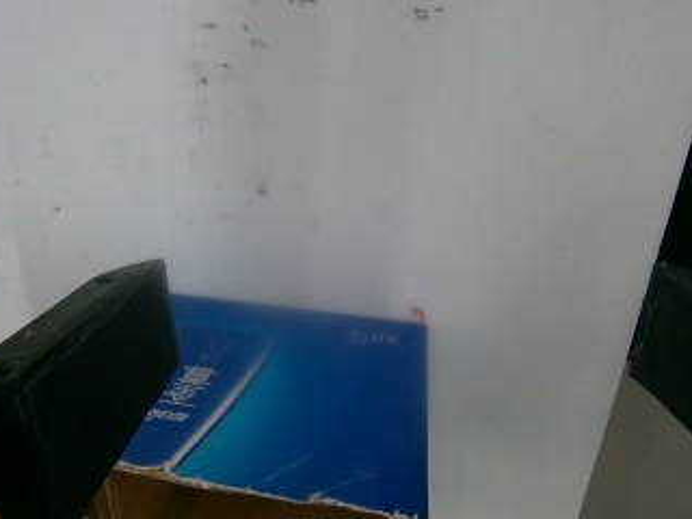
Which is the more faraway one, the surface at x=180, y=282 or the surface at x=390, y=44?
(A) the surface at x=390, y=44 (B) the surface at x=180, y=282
(B) the surface at x=180, y=282
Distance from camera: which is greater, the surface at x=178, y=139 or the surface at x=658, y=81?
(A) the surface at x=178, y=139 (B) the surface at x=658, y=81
(A) the surface at x=178, y=139
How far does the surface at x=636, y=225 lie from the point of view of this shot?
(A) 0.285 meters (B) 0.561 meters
(A) 0.285 meters
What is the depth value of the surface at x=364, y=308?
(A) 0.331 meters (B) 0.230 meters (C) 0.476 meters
(A) 0.331 meters
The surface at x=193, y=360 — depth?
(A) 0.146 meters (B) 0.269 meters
(B) 0.269 meters
